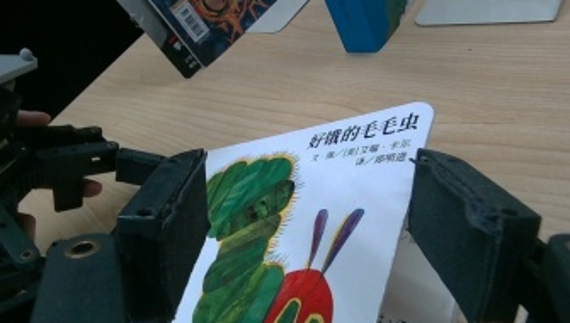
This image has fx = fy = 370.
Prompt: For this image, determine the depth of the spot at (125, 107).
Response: 16 in.

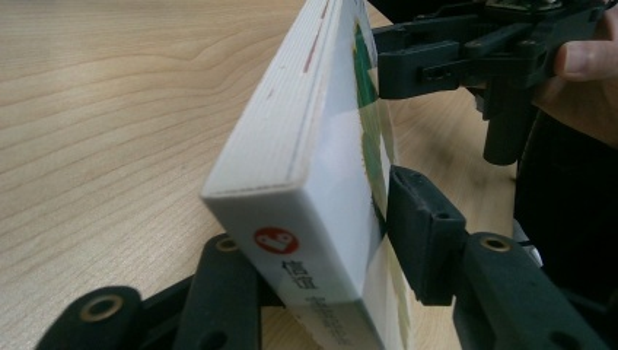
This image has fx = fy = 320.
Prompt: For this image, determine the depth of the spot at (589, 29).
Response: 6 in.

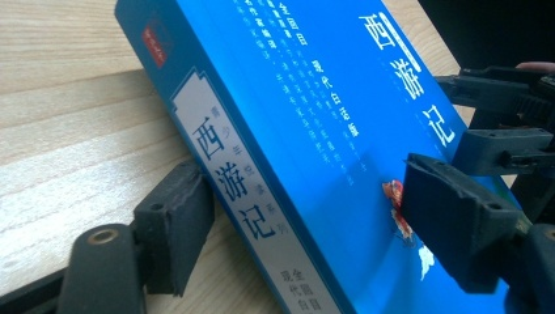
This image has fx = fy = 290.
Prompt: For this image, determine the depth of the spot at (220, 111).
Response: 3 in.

